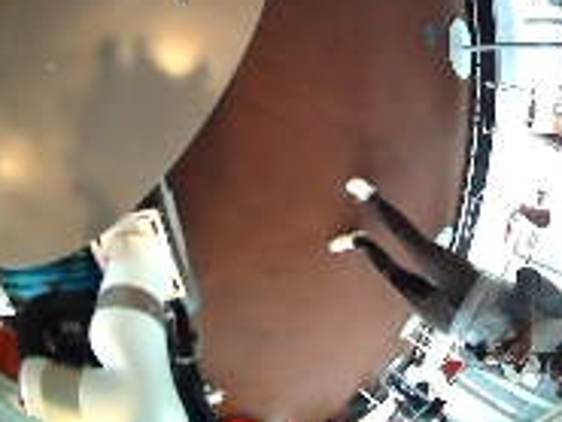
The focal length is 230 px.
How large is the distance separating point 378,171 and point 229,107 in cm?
110.5

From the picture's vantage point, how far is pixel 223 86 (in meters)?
0.26

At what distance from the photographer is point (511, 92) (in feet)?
4.49

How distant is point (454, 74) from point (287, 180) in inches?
77.40

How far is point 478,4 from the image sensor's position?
1.17 metres

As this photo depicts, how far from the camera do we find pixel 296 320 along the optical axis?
175.4 centimetres

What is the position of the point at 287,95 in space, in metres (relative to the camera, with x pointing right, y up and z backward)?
(0.021, 0.575, -1.046)

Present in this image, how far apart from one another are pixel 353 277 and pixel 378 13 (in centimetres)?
201.1

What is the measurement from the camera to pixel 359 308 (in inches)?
83.12

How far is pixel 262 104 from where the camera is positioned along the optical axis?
1.02 meters

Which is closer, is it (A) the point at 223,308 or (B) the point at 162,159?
(B) the point at 162,159

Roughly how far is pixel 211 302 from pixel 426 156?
2007mm

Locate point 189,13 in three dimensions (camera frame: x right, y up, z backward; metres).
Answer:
(-0.120, 0.226, -0.199)

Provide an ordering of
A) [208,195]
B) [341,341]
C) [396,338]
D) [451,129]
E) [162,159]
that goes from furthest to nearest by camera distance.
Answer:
[396,338] → [341,341] → [451,129] → [208,195] → [162,159]

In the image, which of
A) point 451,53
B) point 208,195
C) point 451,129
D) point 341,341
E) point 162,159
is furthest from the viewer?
point 341,341

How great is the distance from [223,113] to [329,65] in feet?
2.13

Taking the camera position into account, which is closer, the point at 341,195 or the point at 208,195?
the point at 208,195

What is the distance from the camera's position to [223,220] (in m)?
1.19

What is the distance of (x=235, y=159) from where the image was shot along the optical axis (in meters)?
1.08

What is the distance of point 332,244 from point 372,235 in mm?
403

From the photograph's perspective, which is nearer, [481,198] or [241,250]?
[241,250]

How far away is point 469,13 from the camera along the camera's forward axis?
4.246 feet

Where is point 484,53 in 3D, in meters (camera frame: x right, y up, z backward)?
(2.169, 1.571, -1.419)
